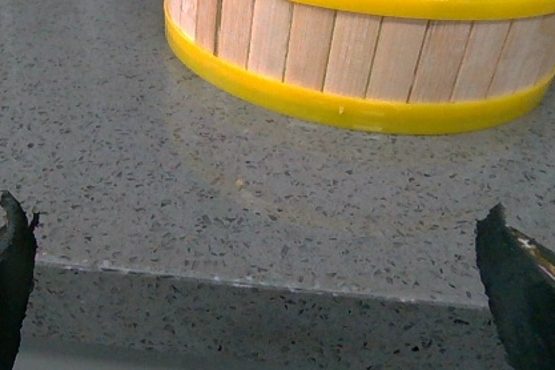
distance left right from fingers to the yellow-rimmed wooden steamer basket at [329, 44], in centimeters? From here, 4.3 cm right.
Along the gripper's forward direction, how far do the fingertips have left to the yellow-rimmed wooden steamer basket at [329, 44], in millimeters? 126 mm from the fingertips.
